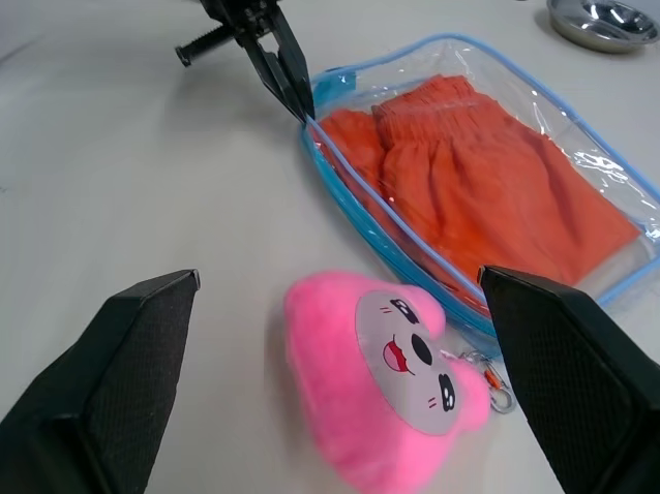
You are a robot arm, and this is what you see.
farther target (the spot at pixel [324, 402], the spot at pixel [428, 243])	the spot at pixel [428, 243]
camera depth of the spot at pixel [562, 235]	27.1 cm
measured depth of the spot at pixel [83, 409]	5.4 cm
